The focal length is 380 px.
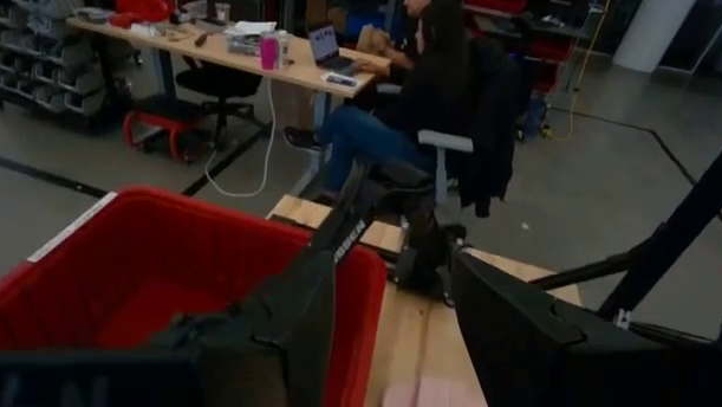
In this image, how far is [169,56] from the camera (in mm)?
2731

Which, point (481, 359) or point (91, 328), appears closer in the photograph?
point (481, 359)

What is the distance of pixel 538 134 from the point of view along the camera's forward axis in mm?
4073

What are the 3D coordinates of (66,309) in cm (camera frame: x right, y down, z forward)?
(-41.1, 14.8, 52.6)

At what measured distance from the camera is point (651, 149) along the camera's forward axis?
4.170 metres

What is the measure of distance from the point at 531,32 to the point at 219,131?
9.168 feet

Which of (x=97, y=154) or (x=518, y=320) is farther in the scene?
(x=97, y=154)

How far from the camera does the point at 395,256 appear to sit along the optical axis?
902mm

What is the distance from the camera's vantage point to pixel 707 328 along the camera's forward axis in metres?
2.170

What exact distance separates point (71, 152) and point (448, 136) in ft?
8.231

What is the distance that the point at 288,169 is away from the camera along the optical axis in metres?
2.798

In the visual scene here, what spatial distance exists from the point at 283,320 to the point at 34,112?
3.820 meters

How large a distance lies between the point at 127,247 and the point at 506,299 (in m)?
0.689

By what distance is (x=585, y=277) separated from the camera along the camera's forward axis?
707mm

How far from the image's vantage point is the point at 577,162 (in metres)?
3.648

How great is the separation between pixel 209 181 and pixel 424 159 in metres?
1.473

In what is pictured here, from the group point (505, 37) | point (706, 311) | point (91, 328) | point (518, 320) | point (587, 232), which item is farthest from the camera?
point (505, 37)

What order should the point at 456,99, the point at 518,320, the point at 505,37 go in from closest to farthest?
1. the point at 518,320
2. the point at 456,99
3. the point at 505,37

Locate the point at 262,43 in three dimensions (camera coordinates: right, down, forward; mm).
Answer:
(-520, -849, 2027)

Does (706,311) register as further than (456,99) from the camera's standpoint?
Yes

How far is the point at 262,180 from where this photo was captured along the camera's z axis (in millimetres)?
2653

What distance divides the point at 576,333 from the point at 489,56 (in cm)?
191.5

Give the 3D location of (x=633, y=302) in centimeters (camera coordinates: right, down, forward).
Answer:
(50.7, 18.3, 70.2)
